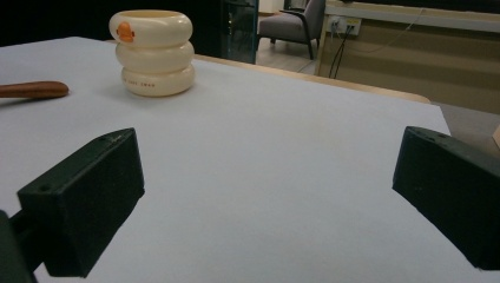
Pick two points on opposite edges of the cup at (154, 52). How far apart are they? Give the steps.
Physical span ≈ 9.8 cm
Opposite edges: (116, 56), (192, 49)
Span in pixels = √((192 − 116)² + (56 − 49)²) = 76 px
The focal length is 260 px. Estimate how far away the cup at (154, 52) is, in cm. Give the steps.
Distance = focal length × physical span ÷ span in pixels = 260 × 9.8 ÷ 76 = 33.5 cm
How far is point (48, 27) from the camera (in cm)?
87.7
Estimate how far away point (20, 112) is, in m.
0.303
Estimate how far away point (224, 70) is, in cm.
47.5
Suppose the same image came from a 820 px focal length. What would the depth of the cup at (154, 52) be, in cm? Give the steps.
Distance = focal length × physical span ÷ span in pixels = 820 × 9.8 ÷ 76 = 105.7 cm
